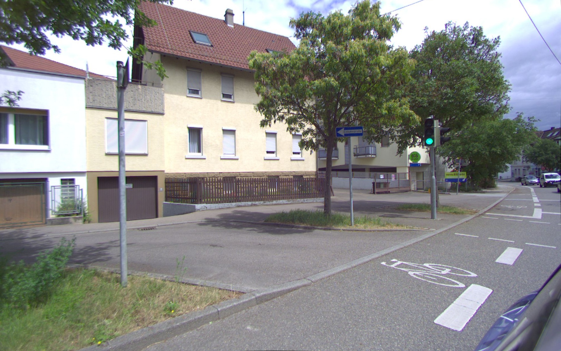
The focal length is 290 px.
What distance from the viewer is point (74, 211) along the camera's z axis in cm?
1168

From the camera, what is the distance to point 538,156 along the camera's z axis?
63.2 metres

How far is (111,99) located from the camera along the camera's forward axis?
13146 mm

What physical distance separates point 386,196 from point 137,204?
1581 cm

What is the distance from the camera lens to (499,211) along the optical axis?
11617 mm

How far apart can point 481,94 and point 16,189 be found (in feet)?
64.1

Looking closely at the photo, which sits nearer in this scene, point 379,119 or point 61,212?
point 379,119

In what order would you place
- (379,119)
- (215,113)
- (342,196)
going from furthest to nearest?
(342,196) → (215,113) → (379,119)

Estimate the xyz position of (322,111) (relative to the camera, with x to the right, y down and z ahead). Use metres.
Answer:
(1.59, -2.07, 10.18)

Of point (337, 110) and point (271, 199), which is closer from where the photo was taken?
point (337, 110)

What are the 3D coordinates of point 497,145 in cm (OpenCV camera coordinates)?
(2053, -235, 2700)

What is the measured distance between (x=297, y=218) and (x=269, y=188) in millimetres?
5727

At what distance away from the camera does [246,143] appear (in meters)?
17.1

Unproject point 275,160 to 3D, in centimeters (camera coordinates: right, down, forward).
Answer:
(-10, -72, 1811)

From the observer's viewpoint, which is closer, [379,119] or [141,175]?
[379,119]

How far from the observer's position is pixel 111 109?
13.2m

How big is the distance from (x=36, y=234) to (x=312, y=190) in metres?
13.5

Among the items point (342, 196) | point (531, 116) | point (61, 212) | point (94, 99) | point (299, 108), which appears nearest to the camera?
point (299, 108)

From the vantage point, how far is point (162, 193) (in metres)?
14.2

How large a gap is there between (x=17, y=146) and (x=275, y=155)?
1216 cm

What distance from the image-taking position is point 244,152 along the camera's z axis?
1706 cm

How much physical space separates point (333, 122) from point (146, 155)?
9052mm

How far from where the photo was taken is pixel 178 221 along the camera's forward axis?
10.5m
